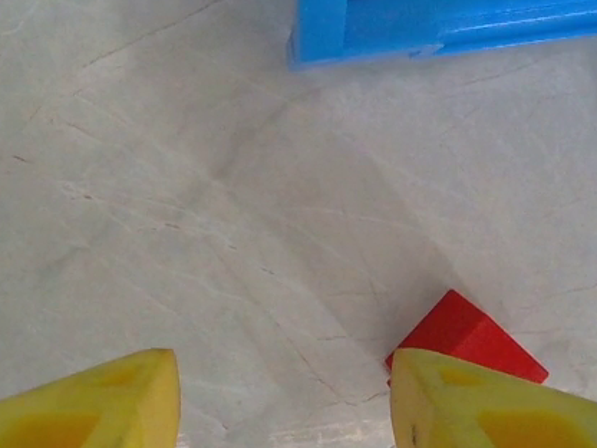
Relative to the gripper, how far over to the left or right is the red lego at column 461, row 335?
60 mm right
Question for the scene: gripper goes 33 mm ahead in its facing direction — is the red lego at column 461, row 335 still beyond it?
Yes
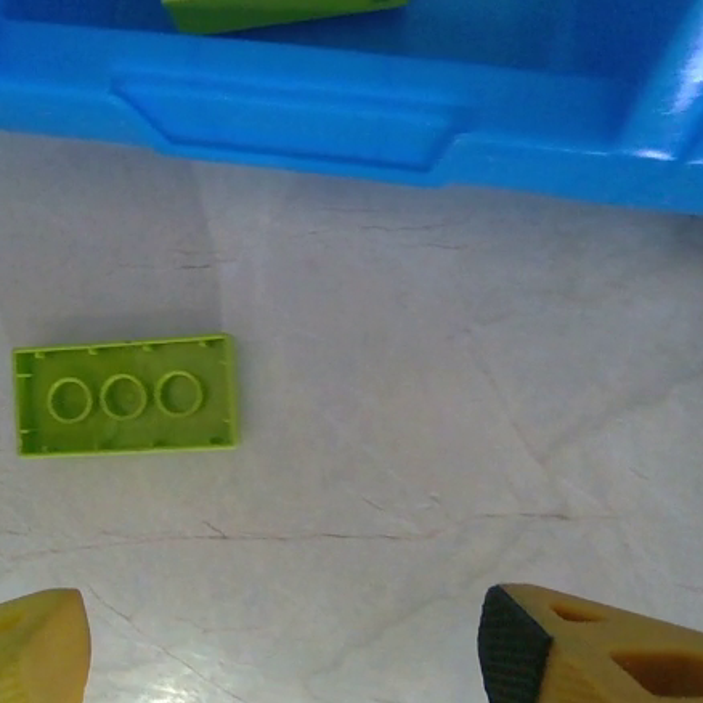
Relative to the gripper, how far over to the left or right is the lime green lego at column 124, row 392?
45 mm left
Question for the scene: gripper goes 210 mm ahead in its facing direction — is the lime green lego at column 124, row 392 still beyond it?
No
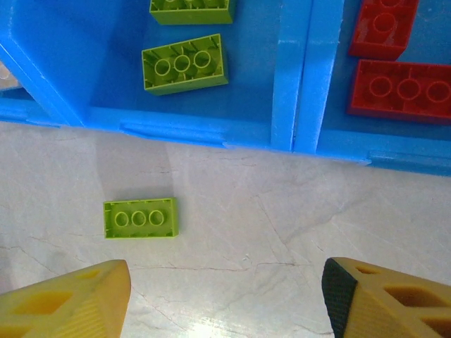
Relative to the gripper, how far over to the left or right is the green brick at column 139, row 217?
71 mm left
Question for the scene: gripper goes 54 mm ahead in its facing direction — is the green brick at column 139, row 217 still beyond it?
Yes
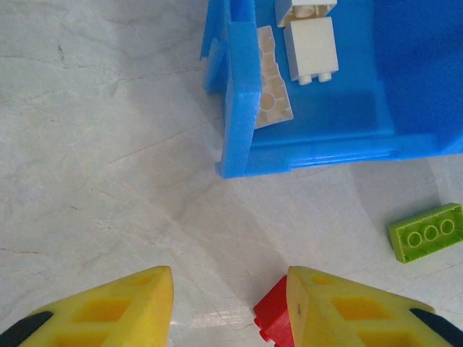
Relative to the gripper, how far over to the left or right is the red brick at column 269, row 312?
30 mm right
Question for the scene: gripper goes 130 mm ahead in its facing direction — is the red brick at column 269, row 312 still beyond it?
No
